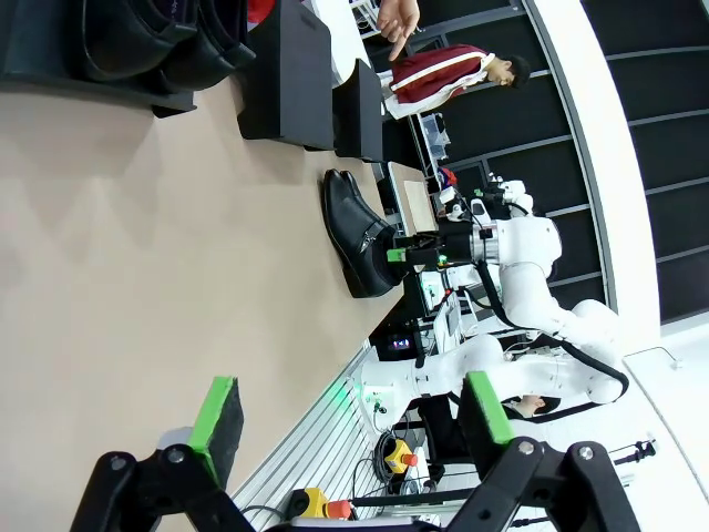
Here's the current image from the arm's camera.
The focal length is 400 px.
Which one is deeper in the image, the surface at x=214, y=232 or the surface at x=653, y=514?
surface at x=653, y=514
Which one is deeper in the image, the surface at x=562, y=42 or the surface at x=356, y=137?
surface at x=562, y=42
Which one is deeper in the image, the surface at x=641, y=20 or the surface at x=283, y=427?
surface at x=641, y=20
How far is the surface at x=641, y=20 from the surface at x=653, y=514 in metres? Leave out the unit.
5.12
How far from the surface at x=562, y=42 is the surface at x=214, y=232 in metres? Leave out the unit.
5.01
